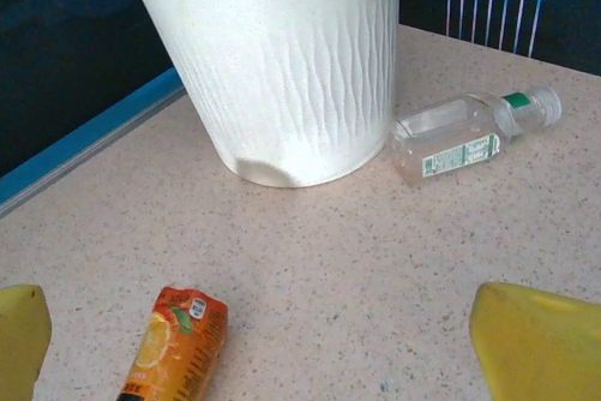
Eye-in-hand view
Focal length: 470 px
axial distance tip to the pale green label near (472,153) (centimetres)	32.3
the orange bottle from gripper fingertips (centimetres)	27.4
the pale green label near (472,153) sideways correction (centimetres)	20.7 to the right
